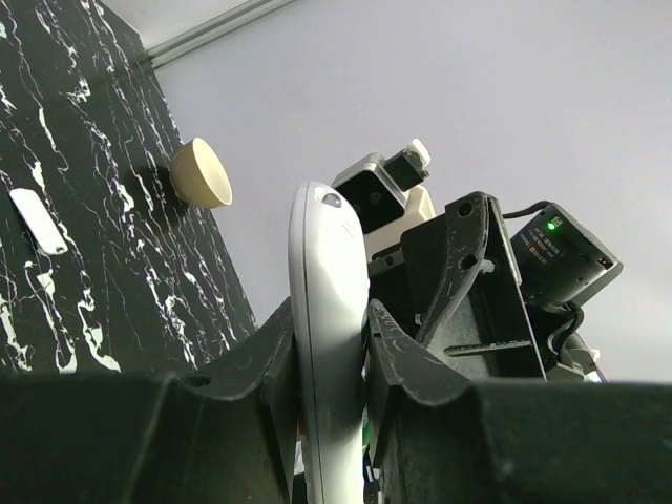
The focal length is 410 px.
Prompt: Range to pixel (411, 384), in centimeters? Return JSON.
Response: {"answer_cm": 7.4}

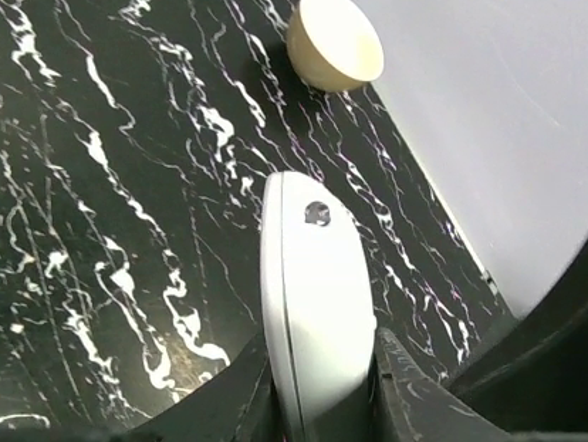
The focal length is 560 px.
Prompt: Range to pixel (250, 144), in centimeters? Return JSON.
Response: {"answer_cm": 55.6}

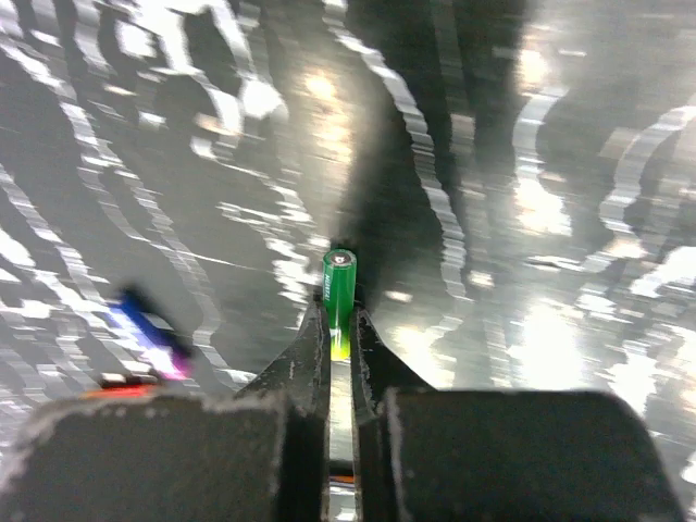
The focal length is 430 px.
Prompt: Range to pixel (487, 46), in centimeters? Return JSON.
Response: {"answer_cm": 9.3}

